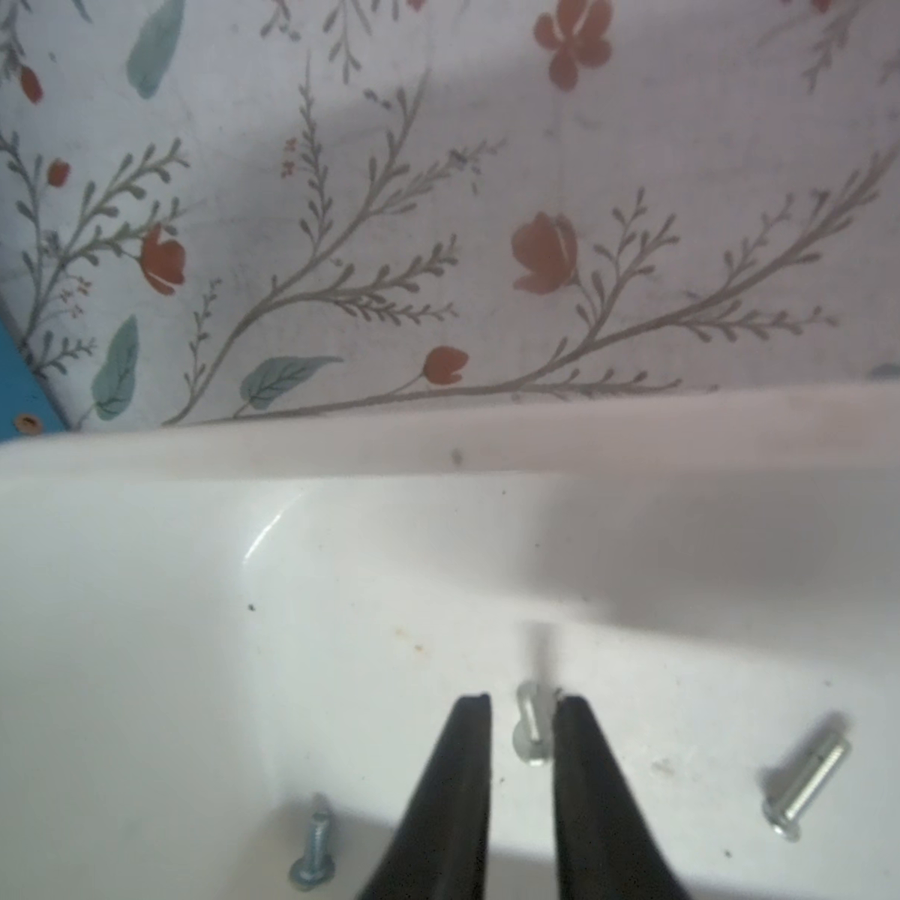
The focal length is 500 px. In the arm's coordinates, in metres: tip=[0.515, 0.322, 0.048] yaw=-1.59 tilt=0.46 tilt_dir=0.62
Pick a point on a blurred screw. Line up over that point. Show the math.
Blurred screw: at (530, 732)
Going straight down, the gripper lands at: (550, 663)
Offset right in the picture ≈ -0.005 m
Offset up in the picture ≈ -0.018 m
Picture right, in the arm's axes = (cos(yaw), sin(yaw)) = (cos(-1.59), sin(-1.59)) = (-0.019, -1.000)
Picture up, in the arm's axes = (-sin(yaw), cos(yaw)) = (1.000, -0.019)
Move = offset right × picture right + offset up × picture up = -0.005 × (-0.019, -1.000) + (-0.018) × (1.000, -0.019) = (-0.018, 0.005) m
Target = tip + move = (0.515, 0.322) + (-0.018, 0.005) = (0.497, 0.327) m
Distance to move = √((-0.018)² + 0.005²) = 0.019 m
Lined up already (within 0.02 m)? 0.019 < 0.02, so yes
